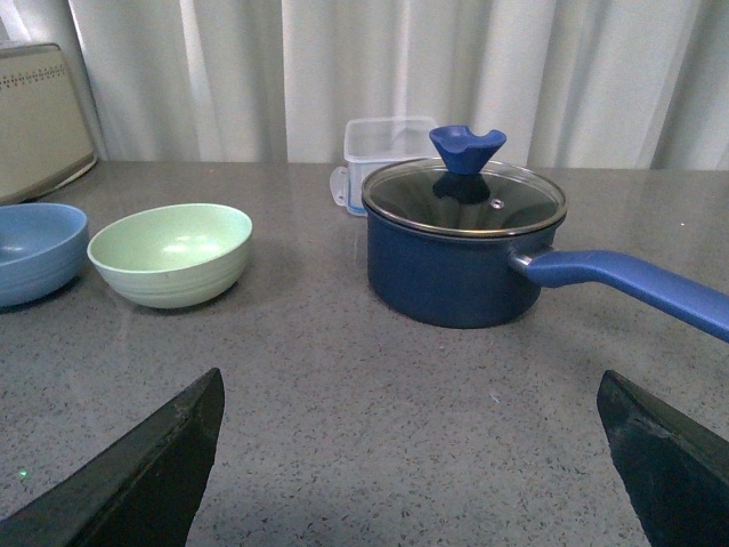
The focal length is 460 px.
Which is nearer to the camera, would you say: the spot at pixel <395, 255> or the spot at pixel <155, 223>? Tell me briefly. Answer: The spot at pixel <395, 255>, it seems.
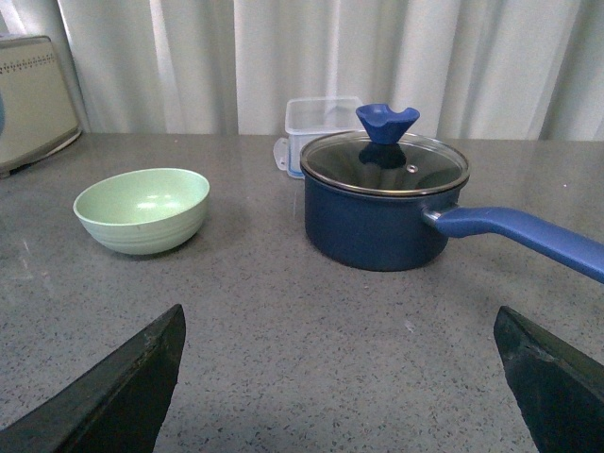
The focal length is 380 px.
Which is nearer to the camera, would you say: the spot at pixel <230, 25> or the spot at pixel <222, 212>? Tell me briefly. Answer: The spot at pixel <222, 212>, it seems.
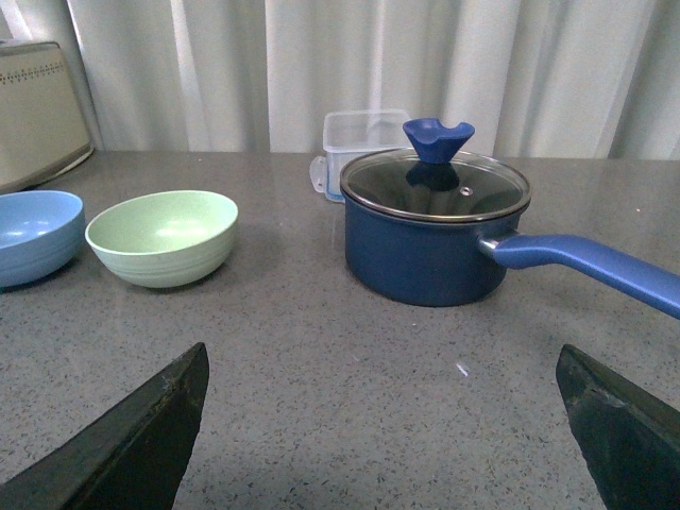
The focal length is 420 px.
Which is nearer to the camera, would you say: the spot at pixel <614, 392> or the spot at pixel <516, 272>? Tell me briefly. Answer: The spot at pixel <614, 392>, it seems.
